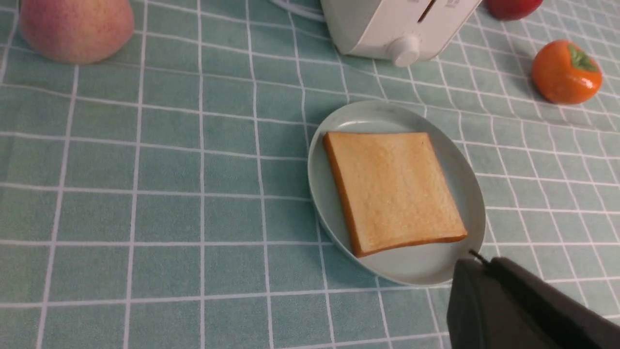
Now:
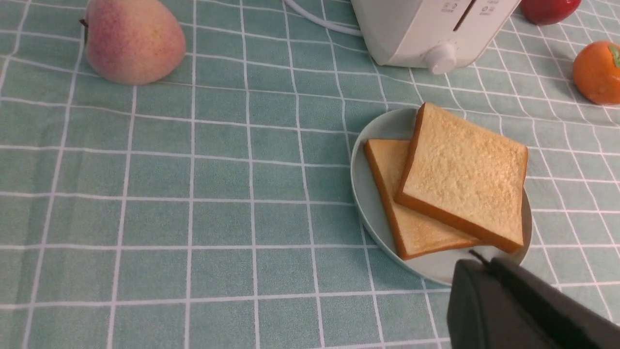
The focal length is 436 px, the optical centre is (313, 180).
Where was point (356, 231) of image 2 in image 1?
[311, 228]
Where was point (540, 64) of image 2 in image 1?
[501, 60]
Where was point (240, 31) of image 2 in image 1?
[196, 9]
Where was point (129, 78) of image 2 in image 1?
[69, 57]
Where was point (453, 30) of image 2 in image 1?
[417, 21]
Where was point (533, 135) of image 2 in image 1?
[490, 132]
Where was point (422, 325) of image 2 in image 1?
[374, 324]
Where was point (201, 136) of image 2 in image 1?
[148, 123]
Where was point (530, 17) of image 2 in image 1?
[494, 12]
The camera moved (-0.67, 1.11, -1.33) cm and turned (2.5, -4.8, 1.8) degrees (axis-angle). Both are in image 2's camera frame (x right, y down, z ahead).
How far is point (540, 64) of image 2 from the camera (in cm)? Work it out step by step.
Match in image 1: (501, 60)
Lens distortion: small
Without the rotation = (501, 60) rotated by (-2.5, 4.8, -1.8) degrees = (540, 69)
Disparity in y = 69 - 64 = 5 px, too small to triangulate
Depth ≈ 59.1 cm
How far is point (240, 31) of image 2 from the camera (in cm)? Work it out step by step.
Match in image 1: (196, 9)
Lens distortion: small
Without the rotation = (196, 9) rotated by (-2.5, 4.8, -1.8) degrees = (231, 37)
Disparity in x = 231 - 240 = -9 px, too small to triangulate
Depth ≈ 44.6 cm
